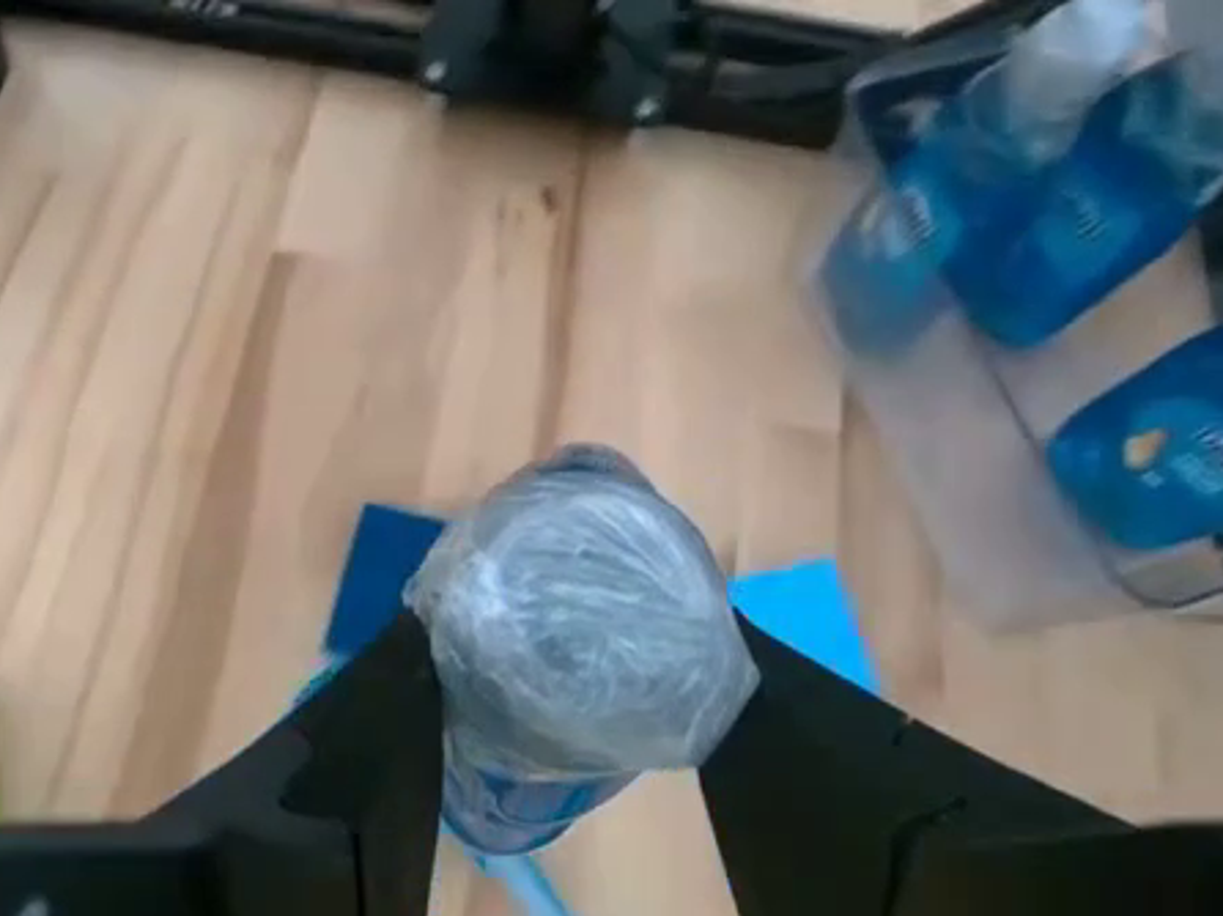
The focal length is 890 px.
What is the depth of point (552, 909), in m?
0.31
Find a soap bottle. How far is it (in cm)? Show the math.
Pixel: (958, 193)
Edges: (919, 123), (1035, 201)
Apparent span = sqrt((1035 - 919)^2 + (201 - 123)^2) = 140 px
Actual span ≈ 5.5 cm
Distance = focal length * actual span / apparent span = 890 * 5.5 / 140 = 35.0 cm
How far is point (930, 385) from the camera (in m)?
0.37
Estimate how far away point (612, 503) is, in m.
0.09
